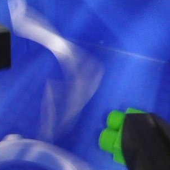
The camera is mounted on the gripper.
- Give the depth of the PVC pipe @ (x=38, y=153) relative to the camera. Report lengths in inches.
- It's roughly 14.0 in from the lens.
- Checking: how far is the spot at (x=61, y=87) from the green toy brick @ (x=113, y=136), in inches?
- 4.7 in
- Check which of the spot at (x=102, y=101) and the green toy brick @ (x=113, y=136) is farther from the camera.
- The spot at (x=102, y=101), I'd say.
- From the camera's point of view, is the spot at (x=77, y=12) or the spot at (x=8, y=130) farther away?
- The spot at (x=77, y=12).
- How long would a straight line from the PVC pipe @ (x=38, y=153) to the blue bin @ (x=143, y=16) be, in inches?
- It comes to 10.2 in.
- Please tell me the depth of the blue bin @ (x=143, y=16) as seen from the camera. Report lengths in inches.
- Roughly 17.2 in.
